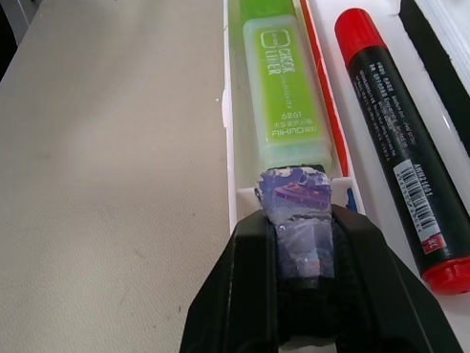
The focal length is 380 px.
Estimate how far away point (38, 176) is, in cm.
15.8
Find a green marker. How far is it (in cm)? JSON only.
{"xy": [289, 121], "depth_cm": 13.4}
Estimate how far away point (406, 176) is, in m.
0.120
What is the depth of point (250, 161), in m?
0.150
